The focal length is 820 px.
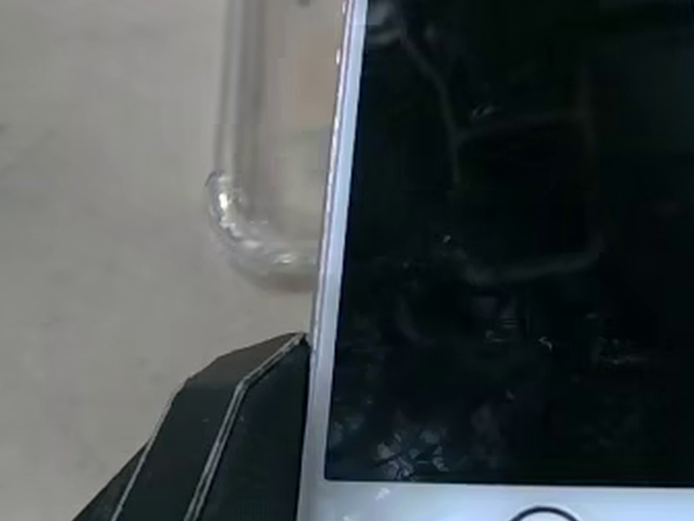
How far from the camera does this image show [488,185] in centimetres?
10.1

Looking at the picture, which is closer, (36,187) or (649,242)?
(649,242)

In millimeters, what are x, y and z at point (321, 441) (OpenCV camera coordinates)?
(-3, 20, 89)

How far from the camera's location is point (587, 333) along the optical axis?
9.0 centimetres

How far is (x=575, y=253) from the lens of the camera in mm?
95

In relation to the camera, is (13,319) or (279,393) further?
(13,319)

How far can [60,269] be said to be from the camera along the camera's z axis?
12.4 centimetres

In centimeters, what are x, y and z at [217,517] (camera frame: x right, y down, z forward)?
(-1.0, 2.1, 6.7)

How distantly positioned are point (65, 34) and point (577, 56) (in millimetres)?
80

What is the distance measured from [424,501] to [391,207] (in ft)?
0.12

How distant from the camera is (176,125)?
0.423ft

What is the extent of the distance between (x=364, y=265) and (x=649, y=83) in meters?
0.05

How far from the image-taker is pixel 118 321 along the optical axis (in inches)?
4.73

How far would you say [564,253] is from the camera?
95mm

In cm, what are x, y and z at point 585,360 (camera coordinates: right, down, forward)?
(2.7, 1.1, 8.9)

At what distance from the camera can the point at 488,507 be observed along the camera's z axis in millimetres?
84

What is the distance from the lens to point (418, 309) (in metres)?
0.09

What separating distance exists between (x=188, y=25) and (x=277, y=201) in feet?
0.11

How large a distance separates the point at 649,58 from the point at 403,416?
6.0cm

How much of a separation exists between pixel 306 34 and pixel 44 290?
56 millimetres
